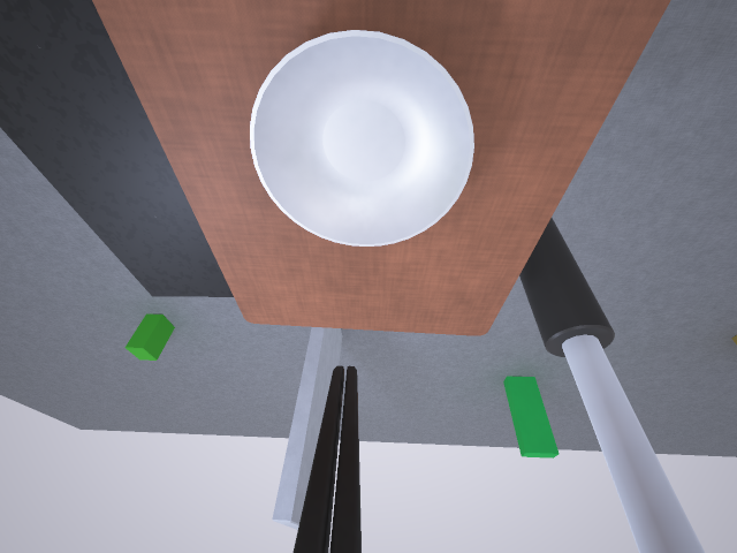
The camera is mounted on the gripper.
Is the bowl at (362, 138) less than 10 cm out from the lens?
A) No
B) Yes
A) No
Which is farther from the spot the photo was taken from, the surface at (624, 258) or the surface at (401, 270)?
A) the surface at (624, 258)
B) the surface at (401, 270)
A) the surface at (624, 258)
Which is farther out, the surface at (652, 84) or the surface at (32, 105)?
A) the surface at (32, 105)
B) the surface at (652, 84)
B) the surface at (652, 84)
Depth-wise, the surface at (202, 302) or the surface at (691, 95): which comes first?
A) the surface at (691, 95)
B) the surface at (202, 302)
A) the surface at (691, 95)
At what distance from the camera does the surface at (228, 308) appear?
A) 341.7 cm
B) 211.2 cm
B) 211.2 cm
